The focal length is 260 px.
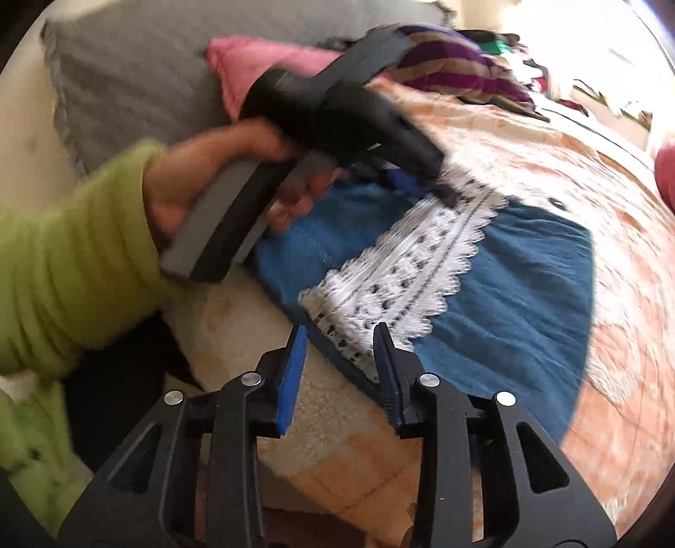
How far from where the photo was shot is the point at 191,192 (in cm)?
12.2

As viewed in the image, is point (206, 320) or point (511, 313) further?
point (206, 320)

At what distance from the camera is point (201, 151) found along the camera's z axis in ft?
0.376

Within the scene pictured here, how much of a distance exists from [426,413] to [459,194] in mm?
201

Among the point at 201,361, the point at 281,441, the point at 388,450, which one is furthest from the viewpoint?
the point at 201,361

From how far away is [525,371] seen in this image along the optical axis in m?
0.116

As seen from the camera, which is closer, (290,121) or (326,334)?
(290,121)

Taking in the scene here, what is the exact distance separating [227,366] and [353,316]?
0.100 m

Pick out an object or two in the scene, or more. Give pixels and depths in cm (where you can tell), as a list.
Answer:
- lace band (414, 253)
- pants (506, 304): 15.0 cm

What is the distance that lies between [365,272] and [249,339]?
91mm

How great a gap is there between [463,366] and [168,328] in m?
0.264

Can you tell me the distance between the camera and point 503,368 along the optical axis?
122 mm

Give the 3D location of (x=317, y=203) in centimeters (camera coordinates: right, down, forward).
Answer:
(-2.0, -6.4, 24.7)

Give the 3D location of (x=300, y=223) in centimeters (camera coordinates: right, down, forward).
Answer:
(-3.2, -4.0, 22.5)

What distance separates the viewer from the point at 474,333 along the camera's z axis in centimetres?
14.1

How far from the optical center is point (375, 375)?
12.6cm

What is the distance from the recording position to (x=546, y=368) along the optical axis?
0.112 m

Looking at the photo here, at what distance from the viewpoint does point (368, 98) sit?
110 mm
